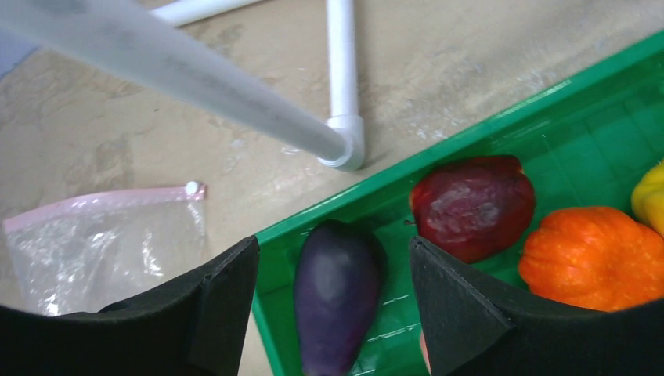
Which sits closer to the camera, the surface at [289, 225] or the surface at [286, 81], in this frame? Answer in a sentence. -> The surface at [289, 225] is closer.
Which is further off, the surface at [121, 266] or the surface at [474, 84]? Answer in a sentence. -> I'd go with the surface at [121, 266].
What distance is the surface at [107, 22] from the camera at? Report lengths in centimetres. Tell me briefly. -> Approximately 9.8cm.
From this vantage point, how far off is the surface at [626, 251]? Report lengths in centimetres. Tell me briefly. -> Approximately 19.4cm.
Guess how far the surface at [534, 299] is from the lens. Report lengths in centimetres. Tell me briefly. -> About 8.6cm from the camera.
